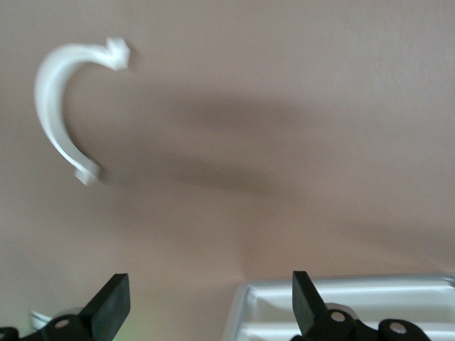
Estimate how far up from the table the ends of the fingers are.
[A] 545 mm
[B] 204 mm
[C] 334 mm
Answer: [B] 204 mm
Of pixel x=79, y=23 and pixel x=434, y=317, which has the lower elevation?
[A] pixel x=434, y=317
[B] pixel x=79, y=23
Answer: [B] pixel x=79, y=23
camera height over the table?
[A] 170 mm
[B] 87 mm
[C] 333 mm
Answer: [C] 333 mm
